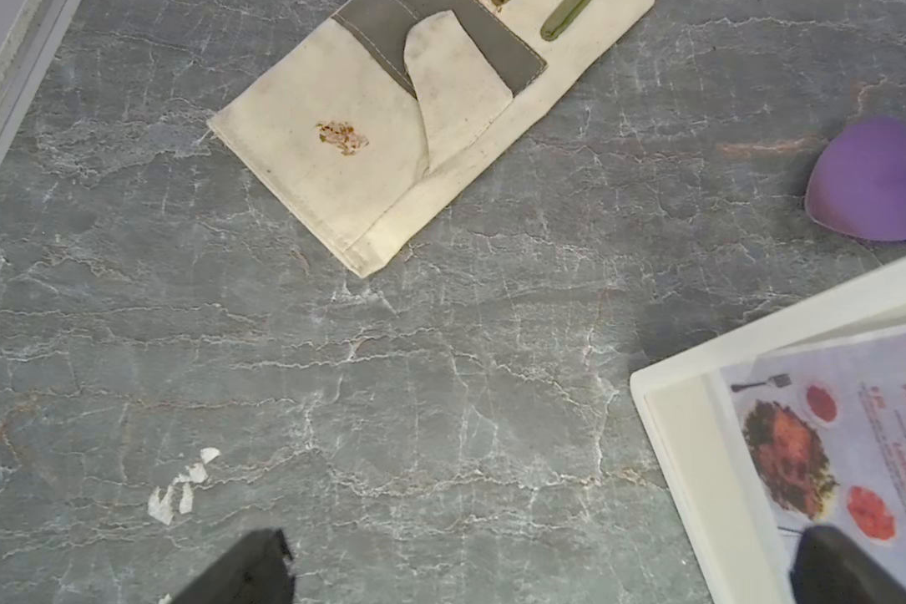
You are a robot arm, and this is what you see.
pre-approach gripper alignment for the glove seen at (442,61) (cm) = 5.2 to the left, 2.7 up
